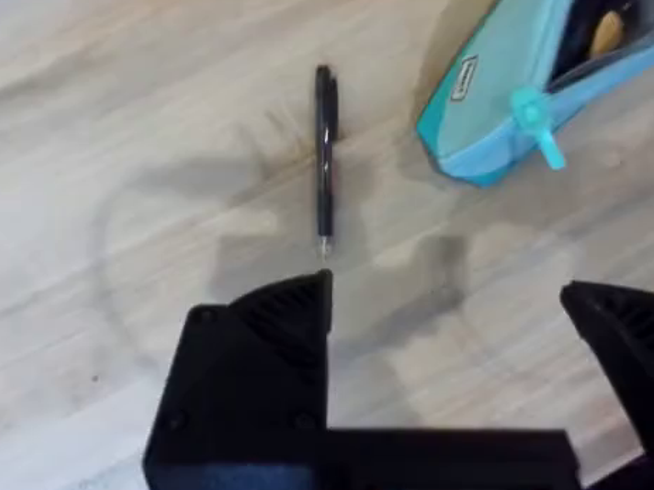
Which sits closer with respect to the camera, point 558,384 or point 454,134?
point 454,134

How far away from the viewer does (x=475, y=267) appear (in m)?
0.414

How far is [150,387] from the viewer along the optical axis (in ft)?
1.253

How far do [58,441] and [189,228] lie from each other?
0.596 ft

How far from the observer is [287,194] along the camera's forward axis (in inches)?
15.37

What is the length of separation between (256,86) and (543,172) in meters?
0.239

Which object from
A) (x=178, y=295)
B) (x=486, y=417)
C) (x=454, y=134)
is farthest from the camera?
(x=486, y=417)

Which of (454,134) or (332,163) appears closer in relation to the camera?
(454,134)

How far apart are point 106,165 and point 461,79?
26.1 cm

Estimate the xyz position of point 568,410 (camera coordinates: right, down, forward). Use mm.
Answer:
(205, 140, 431)

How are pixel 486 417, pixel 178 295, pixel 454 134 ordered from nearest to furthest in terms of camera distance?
1. pixel 454 134
2. pixel 178 295
3. pixel 486 417

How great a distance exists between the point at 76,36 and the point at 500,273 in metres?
0.364

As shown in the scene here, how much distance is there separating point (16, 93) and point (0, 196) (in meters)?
0.073

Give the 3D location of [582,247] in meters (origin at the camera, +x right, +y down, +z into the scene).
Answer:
(0.213, 0.002, 0.426)

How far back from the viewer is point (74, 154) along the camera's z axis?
0.369m

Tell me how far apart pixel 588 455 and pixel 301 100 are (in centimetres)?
38.0

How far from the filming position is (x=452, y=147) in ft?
1.174

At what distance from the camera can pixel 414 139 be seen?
1.319 feet

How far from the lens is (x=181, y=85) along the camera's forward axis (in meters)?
0.377

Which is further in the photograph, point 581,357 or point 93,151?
point 581,357

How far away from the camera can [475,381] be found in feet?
1.372

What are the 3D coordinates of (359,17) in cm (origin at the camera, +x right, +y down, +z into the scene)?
(2.5, -17.3, 39.3)

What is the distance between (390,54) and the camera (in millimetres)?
397
